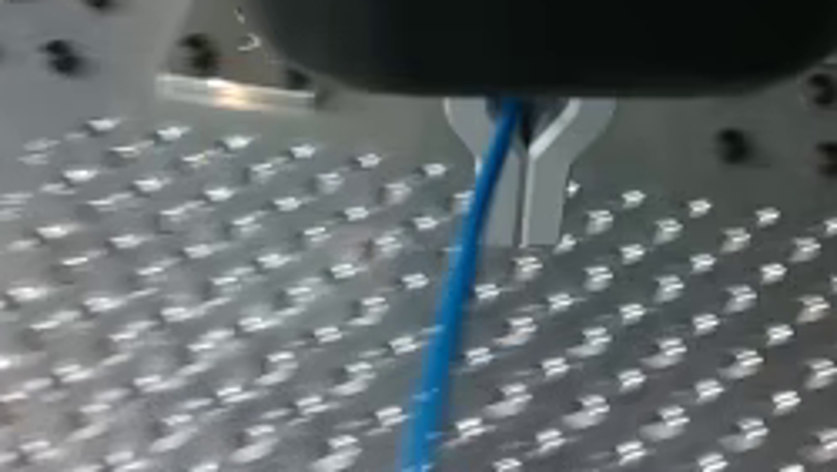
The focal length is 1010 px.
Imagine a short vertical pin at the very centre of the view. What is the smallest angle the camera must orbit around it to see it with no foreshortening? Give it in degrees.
54
